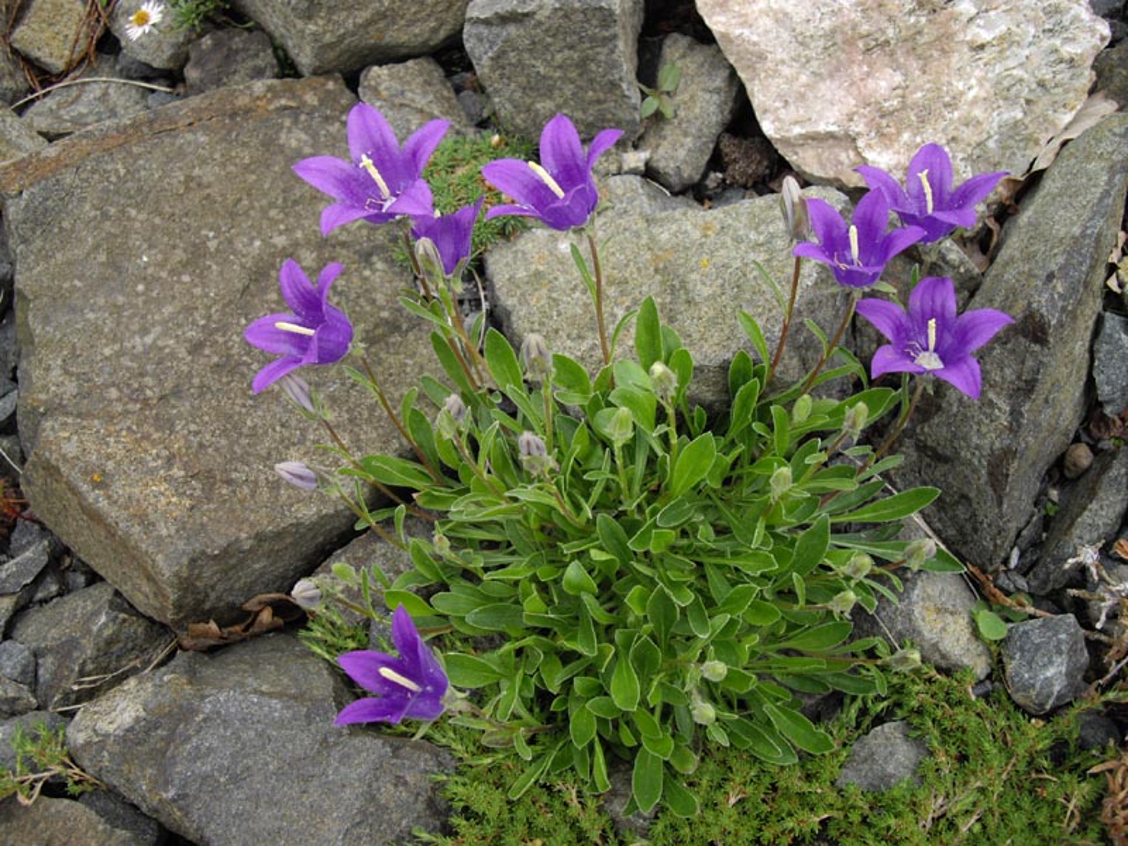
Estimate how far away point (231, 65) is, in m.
0.64
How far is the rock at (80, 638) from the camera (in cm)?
50.8
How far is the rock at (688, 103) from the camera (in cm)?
63.5
